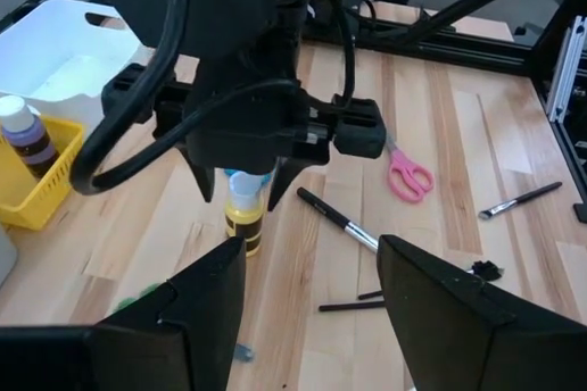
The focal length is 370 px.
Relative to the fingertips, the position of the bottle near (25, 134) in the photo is higher.
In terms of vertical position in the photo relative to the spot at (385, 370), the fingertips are further up.
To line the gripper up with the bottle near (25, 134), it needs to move 253 mm left.
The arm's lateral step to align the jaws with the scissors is 136 mm right.
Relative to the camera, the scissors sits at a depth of 452 mm.
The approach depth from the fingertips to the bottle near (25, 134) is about 241 mm.
